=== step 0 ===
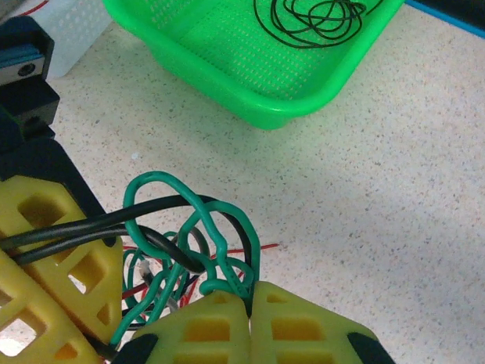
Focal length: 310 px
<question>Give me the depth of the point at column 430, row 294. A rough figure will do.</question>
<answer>31cm.</answer>
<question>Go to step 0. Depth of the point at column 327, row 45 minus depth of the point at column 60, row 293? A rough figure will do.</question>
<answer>32cm.</answer>
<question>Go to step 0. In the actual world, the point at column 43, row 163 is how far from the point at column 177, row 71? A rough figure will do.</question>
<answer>30cm.</answer>
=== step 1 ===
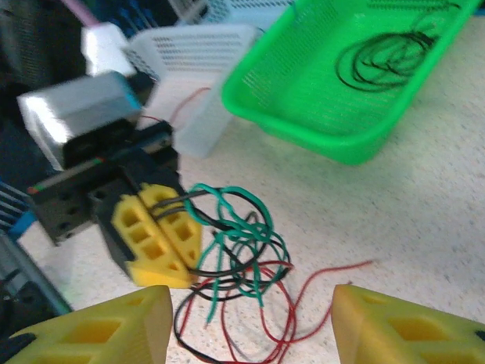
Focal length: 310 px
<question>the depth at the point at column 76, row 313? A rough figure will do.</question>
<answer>7cm.</answer>
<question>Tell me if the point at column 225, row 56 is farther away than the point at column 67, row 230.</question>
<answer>Yes.</answer>
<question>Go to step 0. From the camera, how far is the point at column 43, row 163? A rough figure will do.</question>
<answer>9cm.</answer>
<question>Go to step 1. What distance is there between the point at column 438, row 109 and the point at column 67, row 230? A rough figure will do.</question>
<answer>46cm.</answer>
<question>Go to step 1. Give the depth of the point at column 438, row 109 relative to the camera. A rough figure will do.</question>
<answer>41cm.</answer>
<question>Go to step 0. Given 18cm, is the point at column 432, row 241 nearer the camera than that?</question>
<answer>No.</answer>
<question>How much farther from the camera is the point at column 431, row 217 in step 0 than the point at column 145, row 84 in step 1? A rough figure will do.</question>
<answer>19cm.</answer>
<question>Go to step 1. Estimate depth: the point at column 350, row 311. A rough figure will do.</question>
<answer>8cm.</answer>
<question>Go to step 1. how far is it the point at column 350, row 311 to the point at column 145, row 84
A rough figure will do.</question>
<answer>13cm.</answer>
